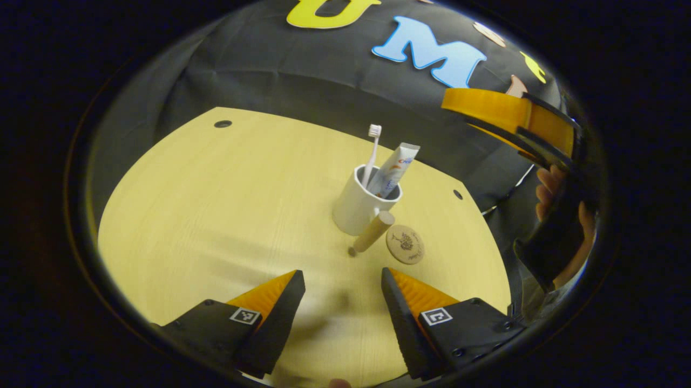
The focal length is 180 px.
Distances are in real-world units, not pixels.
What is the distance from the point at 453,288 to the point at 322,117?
71.6 cm

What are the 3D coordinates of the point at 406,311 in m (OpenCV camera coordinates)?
(0.038, 0.080, 0.079)

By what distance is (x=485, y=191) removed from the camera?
2.438 ft

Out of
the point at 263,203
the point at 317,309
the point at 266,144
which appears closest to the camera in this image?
the point at 317,309

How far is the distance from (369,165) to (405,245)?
0.189m

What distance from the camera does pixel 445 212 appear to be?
47.9cm

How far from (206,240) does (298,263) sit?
0.140 m

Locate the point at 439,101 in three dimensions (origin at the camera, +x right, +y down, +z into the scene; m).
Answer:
(0.355, -0.408, 0.482)

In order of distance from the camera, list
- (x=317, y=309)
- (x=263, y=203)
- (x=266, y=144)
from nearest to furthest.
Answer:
(x=317, y=309) → (x=263, y=203) → (x=266, y=144)

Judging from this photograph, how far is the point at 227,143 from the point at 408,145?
0.407 m

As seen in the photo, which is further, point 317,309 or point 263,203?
point 263,203

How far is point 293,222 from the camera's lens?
0.264 meters

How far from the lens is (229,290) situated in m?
0.146

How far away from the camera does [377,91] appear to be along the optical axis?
0.492 m

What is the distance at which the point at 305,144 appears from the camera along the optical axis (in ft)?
1.489

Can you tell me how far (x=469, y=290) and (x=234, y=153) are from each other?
2.199 feet

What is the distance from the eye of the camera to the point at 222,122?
0.403 meters

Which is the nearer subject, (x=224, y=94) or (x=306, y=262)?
(x=306, y=262)

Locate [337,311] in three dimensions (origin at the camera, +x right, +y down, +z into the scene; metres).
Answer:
(-0.010, 0.171, 0.181)

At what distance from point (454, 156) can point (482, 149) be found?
15.7cm

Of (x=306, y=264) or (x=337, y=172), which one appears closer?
(x=306, y=264)

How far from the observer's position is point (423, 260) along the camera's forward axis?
30.4 cm

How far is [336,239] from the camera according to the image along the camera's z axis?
0.888 feet
